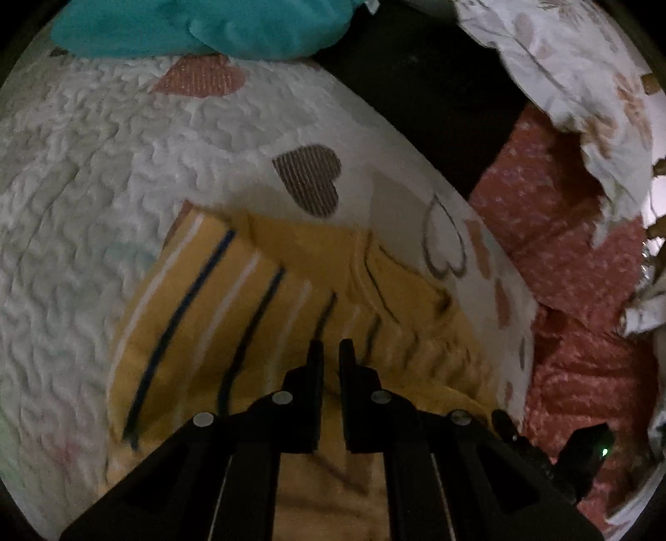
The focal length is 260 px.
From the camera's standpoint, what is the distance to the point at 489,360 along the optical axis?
328 millimetres

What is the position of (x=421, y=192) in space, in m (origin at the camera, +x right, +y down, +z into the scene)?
(0.117, -0.113, 0.304)

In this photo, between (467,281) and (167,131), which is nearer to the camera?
(167,131)

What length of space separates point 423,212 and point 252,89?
0.240 meters

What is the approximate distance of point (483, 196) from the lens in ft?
1.269

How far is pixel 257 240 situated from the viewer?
0.161 m

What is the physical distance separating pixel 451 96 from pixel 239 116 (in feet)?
0.954

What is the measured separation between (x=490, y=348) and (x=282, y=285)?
0.348 metres

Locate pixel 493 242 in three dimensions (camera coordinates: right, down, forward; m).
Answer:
(0.315, -0.071, 0.423)

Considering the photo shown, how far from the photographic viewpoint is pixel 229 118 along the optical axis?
177 mm

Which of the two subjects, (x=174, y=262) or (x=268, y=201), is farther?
(x=268, y=201)

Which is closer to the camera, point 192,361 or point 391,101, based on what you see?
point 192,361

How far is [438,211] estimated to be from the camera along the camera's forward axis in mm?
315

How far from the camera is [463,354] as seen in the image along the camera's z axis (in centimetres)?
23.9

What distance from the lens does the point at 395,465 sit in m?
0.050

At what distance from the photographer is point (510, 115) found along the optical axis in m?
0.246

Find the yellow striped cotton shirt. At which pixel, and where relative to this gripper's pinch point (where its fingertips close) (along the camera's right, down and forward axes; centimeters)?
(258, 316), offset (-4.2, -1.3, 1.4)

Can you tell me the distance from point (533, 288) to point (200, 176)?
70.9 cm
